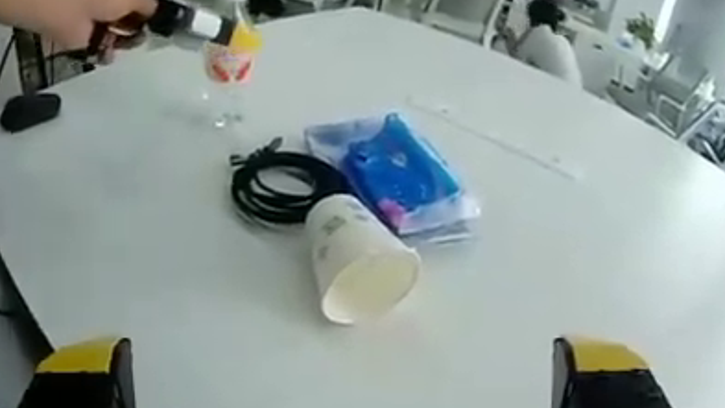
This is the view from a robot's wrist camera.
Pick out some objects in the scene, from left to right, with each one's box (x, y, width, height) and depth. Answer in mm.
- clear plastic bottle: [201, 0, 59, 129]; 405 mm
- coiled black cable: [231, 138, 120, 87]; 353 mm
- blue plastic package: [304, 113, 176, 131]; 391 mm
- white paper cup: [306, 196, 115, 129]; 250 mm
- green potted plant: [625, 13, 32, 39]; 2496 mm

